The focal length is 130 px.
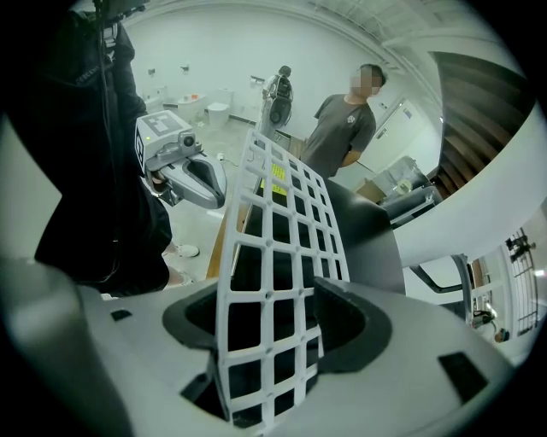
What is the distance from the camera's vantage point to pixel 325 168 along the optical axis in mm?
1043

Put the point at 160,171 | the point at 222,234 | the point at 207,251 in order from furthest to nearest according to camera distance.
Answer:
the point at 207,251
the point at 222,234
the point at 160,171

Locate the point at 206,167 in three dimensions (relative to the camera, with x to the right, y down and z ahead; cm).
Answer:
(-10.7, -7.8, 18.9)

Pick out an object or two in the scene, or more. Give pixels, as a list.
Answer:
- shelf [282,223]

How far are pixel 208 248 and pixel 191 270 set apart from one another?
0.956 feet

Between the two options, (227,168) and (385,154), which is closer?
(227,168)

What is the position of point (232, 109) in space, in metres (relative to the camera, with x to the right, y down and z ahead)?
(-0.968, -2.552, 2.501)

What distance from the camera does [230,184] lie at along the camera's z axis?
1.75 meters

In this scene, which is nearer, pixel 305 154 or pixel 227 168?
pixel 305 154

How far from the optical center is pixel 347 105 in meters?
0.65

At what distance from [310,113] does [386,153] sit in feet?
7.34

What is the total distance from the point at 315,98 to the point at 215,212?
9.767 ft

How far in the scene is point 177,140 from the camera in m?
0.16

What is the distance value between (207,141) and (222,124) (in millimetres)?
721

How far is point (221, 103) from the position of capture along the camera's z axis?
2298mm

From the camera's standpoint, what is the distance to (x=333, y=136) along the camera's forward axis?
2.639ft

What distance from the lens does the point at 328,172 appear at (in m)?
1.08

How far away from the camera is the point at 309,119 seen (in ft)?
8.06
